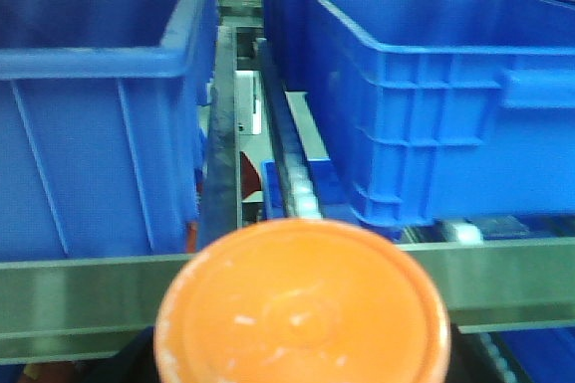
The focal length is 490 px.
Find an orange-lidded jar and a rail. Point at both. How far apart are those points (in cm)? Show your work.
Orange-lidded jar: pixel (300, 339), depth ≈ 8.2 cm
Rail: pixel (77, 299), depth ≈ 38.9 cm
Offset across the image ≈ 17.6 cm
Depth offset = 38.9 - 8.2 = 30.7 cm
Straight-line distance = √(offset across the image² + depth offset²) = √(17.6² + 30.7²) = 35.4 cm
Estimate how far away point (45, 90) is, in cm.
30.8
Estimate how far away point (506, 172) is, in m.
0.45
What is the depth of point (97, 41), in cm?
71.8
